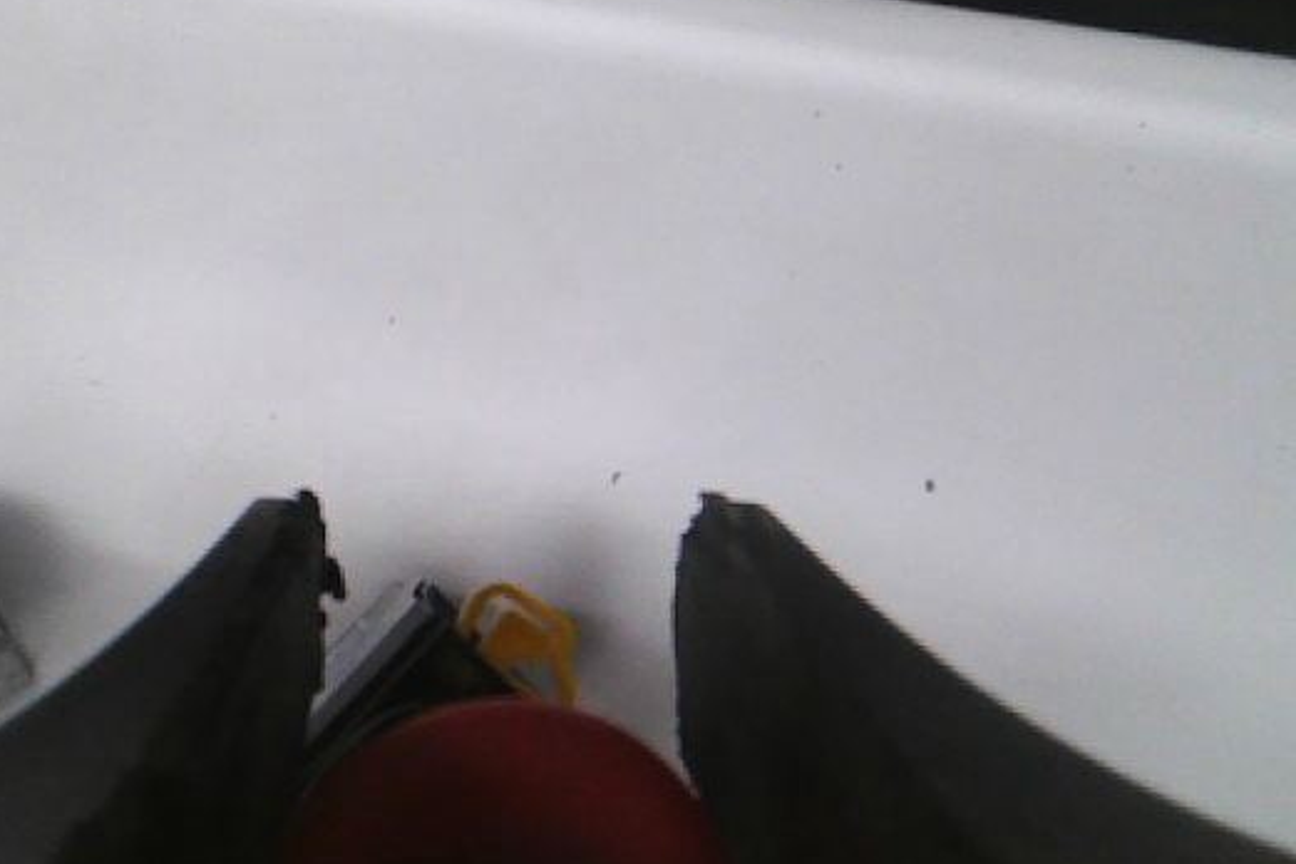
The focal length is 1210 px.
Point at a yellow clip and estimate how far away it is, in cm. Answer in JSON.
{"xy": [525, 634], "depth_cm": 16.7}
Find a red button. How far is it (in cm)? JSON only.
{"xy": [490, 820], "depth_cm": 10.2}
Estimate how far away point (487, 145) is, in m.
0.193
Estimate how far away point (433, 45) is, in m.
0.199
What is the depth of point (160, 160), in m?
0.193
